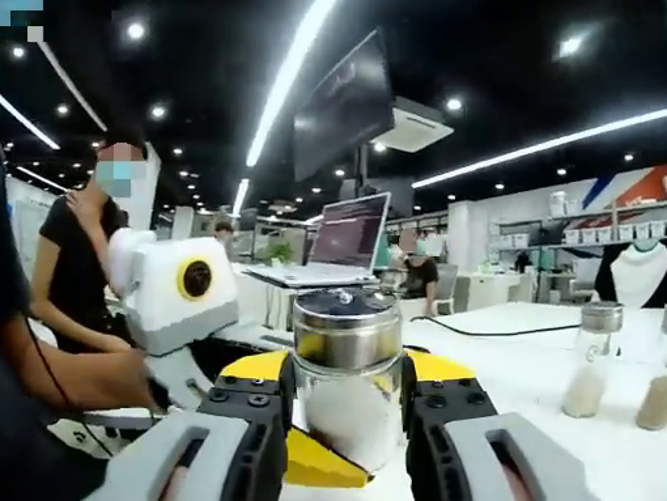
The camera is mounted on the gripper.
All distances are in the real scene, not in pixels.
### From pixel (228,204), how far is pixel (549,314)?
about 6.30 m

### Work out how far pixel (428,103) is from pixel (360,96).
about 2.85 m

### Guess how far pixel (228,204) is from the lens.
about 6.01 m

